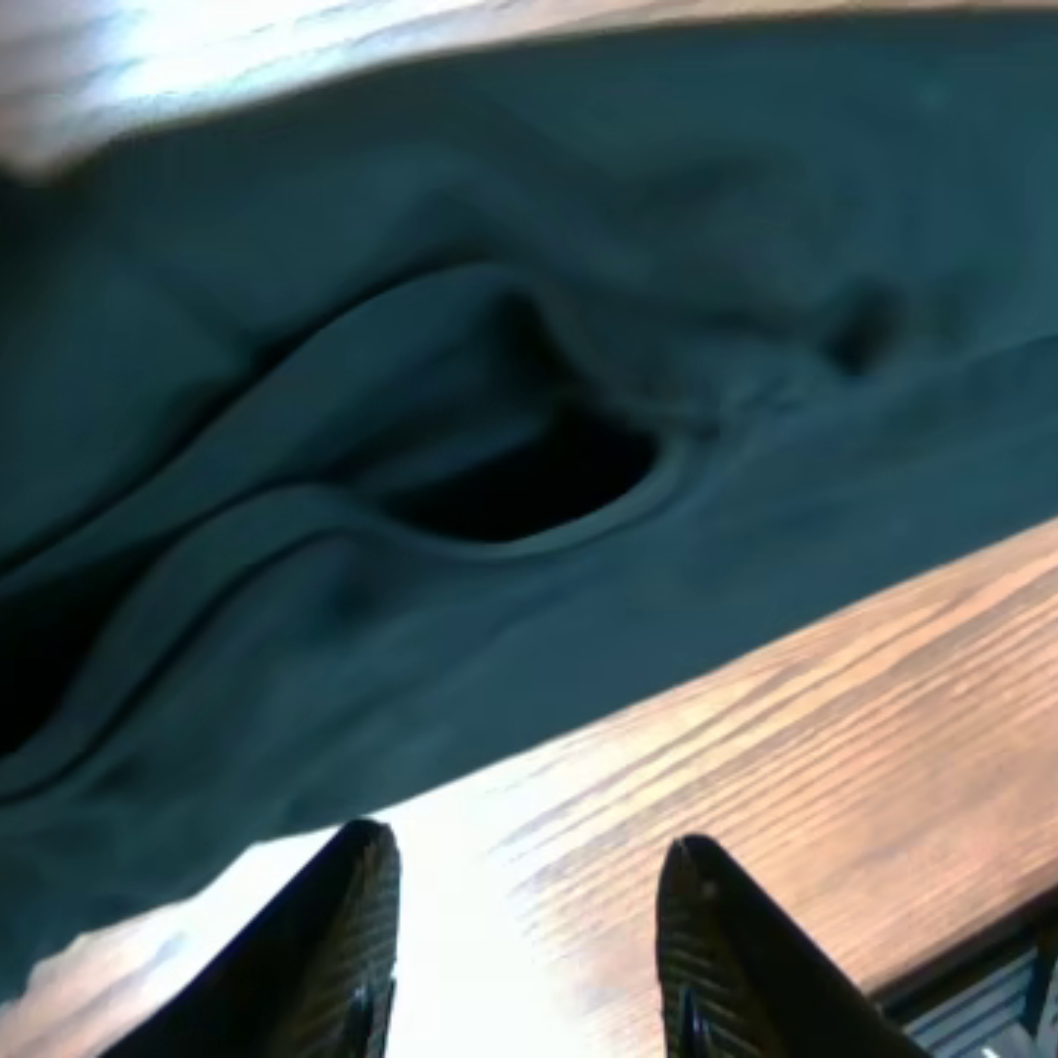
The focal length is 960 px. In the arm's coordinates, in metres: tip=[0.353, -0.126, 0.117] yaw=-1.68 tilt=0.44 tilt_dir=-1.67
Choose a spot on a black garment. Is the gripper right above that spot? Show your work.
Black garment: pixel (189, 483)
Where the gripper would land: (280, 460)
Gap right in the image ≈ -0.018 m
Gap up in the image ≈ -0.002 m
Image right, in the arm's axes = (cos(yaw), sin(yaw)) = (cos(-1.68), sin(-1.68)) = (-0.109, -0.994)
Image up, in the arm's axes = (-sin(yaw), cos(yaw)) = (0.994, -0.109)
Move = gap right * image right + gap up * image up = -0.018 * (-0.109, -0.994) + (-0.002) * (0.994, -0.109) = (0.000, 0.018) m
Goal = tip + move = (0.353, -0.126) + (0.000, 0.018) = (0.353, -0.108) m
Distance to move = sqrt(0.000^2 + 0.018^2) = 0.018 m
Lined up (within 0.02 m)? 0.018 < 0.02, so yes
